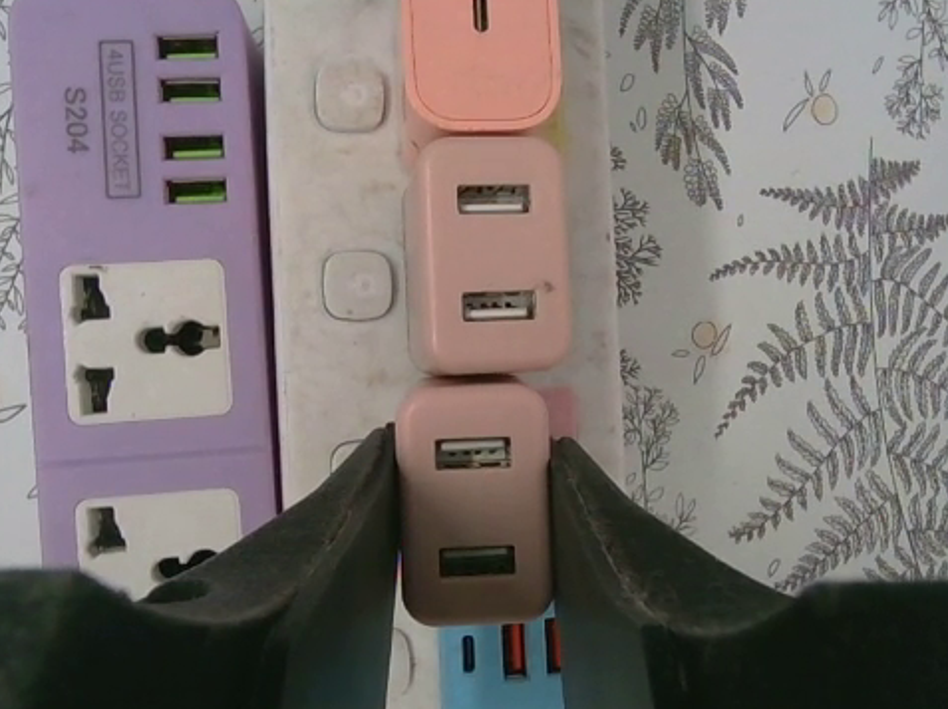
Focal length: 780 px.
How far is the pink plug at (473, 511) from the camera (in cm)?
12.7
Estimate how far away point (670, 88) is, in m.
0.214
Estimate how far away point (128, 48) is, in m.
0.166
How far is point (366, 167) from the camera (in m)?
0.173
